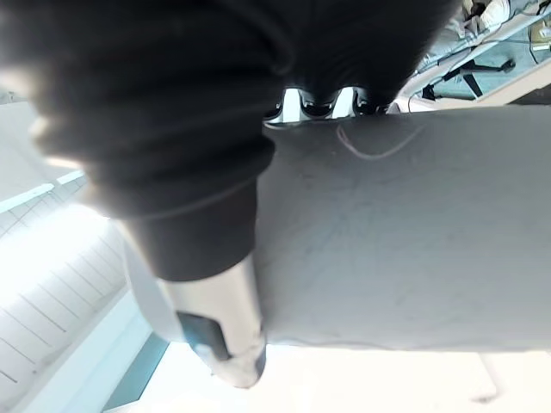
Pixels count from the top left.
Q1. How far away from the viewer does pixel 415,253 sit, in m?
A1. 0.078 m

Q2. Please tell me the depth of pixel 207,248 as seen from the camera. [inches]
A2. 2.5 in

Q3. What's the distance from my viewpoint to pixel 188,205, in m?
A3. 0.056 m

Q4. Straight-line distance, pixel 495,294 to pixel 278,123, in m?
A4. 0.087 m

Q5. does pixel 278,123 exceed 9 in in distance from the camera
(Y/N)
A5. N

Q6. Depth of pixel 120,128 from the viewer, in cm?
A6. 4.7 cm

